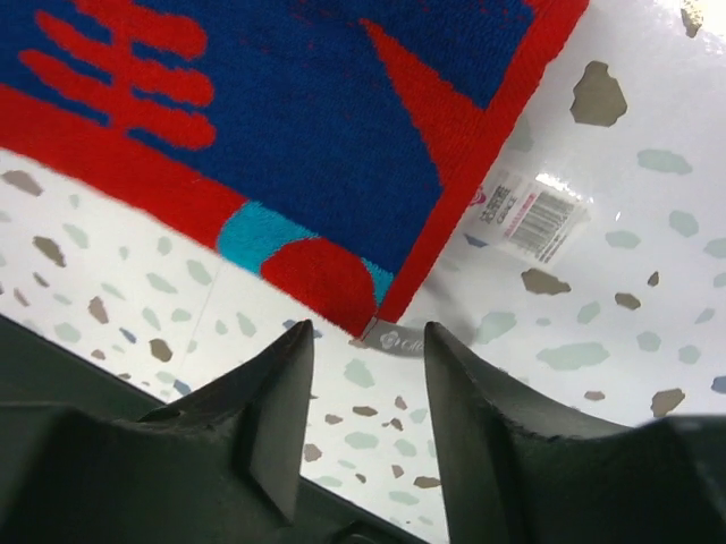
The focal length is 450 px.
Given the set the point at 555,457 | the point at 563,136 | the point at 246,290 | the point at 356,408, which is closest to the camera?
the point at 555,457

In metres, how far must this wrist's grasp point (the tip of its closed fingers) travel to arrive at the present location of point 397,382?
0.085

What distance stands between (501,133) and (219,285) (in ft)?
0.486

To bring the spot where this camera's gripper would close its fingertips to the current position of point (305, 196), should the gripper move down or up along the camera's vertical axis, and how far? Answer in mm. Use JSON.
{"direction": "up", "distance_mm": 47}

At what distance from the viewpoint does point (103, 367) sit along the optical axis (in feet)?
0.929

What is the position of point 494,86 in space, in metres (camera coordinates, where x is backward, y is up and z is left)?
(-0.126, 0.055, -0.035)

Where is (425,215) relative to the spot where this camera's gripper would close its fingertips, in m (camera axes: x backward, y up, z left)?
(-0.002, 0.039, -0.020)

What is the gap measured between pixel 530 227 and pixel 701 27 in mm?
72

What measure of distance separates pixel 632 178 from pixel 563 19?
57mm

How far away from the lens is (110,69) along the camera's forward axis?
15.4 cm

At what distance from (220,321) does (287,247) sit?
86 mm

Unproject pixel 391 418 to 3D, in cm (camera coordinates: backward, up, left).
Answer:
(-24.3, -7.6, -1.1)

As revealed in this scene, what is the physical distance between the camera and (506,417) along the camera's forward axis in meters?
0.071

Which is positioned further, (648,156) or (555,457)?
(648,156)

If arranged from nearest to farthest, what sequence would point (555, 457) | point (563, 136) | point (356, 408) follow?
point (555, 457)
point (563, 136)
point (356, 408)

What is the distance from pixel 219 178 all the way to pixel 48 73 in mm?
72

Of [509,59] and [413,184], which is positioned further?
[413,184]

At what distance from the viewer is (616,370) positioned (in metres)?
0.189

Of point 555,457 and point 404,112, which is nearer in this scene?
point 555,457

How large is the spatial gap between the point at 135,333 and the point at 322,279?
0.490 ft

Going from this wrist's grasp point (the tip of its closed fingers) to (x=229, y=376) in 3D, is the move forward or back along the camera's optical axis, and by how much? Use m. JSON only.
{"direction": "back", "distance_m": 0.053}

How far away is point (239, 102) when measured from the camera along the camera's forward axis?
148 mm

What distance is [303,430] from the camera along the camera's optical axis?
13.3 centimetres

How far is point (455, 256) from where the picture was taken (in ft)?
0.580

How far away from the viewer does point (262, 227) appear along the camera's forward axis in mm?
167

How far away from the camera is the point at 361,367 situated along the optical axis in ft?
0.741

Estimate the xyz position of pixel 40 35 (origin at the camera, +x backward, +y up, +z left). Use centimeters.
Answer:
(-15.3, 8.5, 11.5)
